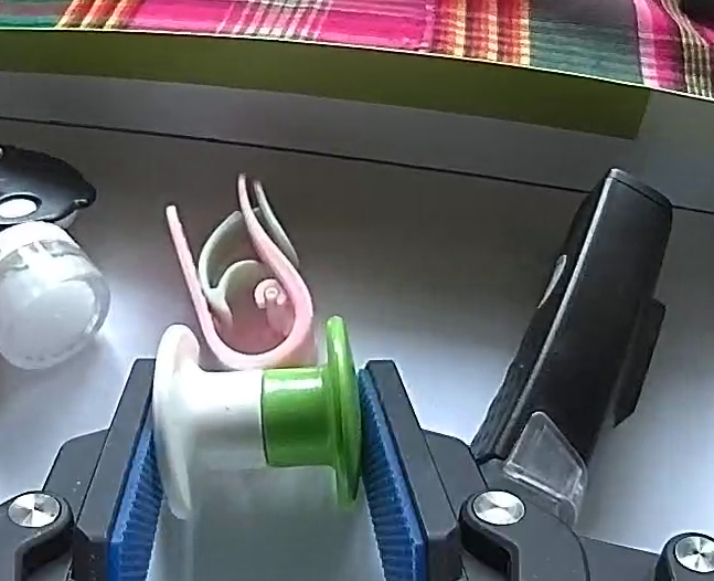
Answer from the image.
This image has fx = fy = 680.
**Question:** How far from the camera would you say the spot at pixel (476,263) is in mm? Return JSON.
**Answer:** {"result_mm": 149}

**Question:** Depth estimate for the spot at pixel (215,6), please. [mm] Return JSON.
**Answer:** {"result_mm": 207}

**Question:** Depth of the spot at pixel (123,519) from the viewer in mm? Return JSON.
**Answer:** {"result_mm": 79}

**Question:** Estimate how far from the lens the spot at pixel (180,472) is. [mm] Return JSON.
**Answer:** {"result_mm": 107}

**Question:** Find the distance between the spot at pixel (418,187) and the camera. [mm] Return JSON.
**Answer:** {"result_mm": 160}

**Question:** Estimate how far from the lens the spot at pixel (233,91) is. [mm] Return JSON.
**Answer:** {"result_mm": 154}

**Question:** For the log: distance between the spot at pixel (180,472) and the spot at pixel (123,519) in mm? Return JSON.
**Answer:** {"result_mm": 28}

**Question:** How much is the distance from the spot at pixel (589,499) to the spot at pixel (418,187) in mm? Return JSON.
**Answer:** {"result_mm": 82}

